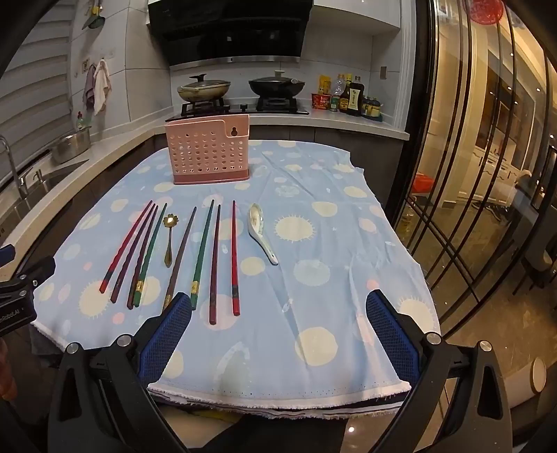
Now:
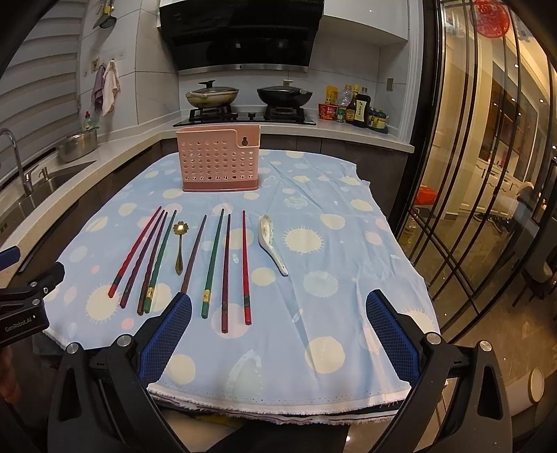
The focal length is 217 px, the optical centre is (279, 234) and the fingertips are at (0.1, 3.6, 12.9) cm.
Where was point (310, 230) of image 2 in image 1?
[302, 218]
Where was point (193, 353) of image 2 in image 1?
[182, 346]
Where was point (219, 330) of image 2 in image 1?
[207, 322]
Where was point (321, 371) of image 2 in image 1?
[313, 363]
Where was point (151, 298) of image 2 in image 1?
[140, 291]
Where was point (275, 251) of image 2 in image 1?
[265, 240]
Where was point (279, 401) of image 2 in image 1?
[269, 395]
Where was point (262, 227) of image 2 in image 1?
[251, 216]
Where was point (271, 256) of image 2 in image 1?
[260, 245]
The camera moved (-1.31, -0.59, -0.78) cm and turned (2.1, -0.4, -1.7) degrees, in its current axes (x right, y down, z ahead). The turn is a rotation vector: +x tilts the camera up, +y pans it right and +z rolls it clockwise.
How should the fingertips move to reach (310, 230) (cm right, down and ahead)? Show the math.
Match in image 1: (302, 218)
Lens distortion: small
Corrected for the turn = (302, 218) rotated by (-2.1, 0.4, 1.7) degrees = (304, 227)
Disparity in x = 304 - 310 = -6 px, too small to triangulate
Depth by eye ≈ 38.6 cm
Right of the camera = (x - centre x) * depth / focal length = (310 - 279) * 38.6 / 217 = 5.5 cm
Down from the camera = (y - centre y) * depth / focal length = (230 - 234) * 38.6 / 217 = -0.7 cm
From the fingertips = (right, down, depth) - fingertips = (5.5, -0.7, 38.6) - (0.1, 3.6, 12.9) = (5.4, -4.3, 25.7) cm
Would closing now pinch that exact spot? no
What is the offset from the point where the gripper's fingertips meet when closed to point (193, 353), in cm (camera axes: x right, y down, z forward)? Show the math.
Match in image 1: (182, 346)
Lens distortion: too large to triangulate
Depth by eye ≈ 19.6 cm
Right of the camera ≈ -9.4 cm
Down from the camera ≈ 12.9 cm
From the fingertips = (right, down, depth) - fingertips = (-9.4, 12.9, 19.6) - (0.1, 3.6, 12.9) = (-9.5, 9.3, 6.7) cm
Would closing now pinch that exact spot? no
